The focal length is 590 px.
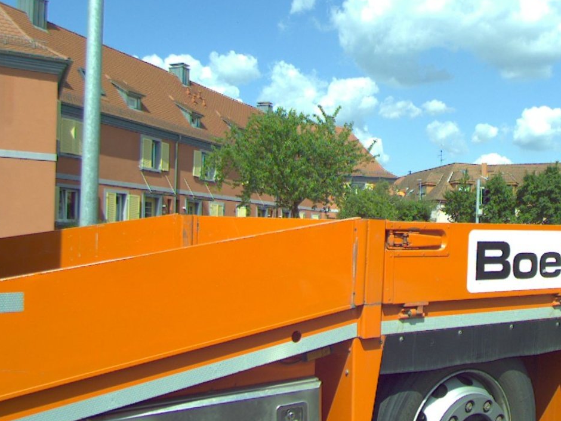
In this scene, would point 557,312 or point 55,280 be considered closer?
point 557,312

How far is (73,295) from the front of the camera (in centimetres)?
319

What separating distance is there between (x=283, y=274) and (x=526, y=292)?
1.21 m

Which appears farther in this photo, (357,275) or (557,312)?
(557,312)

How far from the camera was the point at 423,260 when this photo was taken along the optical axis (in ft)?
7.30

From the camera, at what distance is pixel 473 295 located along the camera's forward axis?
2373mm

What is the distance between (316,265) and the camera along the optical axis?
6.72 ft

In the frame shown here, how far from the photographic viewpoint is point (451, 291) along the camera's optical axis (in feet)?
7.56

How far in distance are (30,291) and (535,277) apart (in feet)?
9.17

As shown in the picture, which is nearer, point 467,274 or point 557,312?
point 467,274

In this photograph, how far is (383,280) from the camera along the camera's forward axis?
2152 mm

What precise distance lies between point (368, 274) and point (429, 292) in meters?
0.30

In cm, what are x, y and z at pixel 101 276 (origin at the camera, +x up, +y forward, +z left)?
(-40, 378, 109)

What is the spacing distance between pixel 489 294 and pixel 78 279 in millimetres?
2514

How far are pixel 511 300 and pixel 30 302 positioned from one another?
2338 mm

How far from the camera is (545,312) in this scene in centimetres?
268

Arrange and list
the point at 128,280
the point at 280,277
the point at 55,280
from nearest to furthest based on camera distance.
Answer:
the point at 280,277
the point at 128,280
the point at 55,280

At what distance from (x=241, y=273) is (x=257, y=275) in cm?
6

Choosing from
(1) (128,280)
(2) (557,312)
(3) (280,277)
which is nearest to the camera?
(3) (280,277)

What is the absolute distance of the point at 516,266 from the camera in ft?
8.06

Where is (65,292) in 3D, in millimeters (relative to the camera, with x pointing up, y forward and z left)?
(-430, 3270, 1132)

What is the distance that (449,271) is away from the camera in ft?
7.52

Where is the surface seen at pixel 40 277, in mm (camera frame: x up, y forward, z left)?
(-421, 3942, 1518)
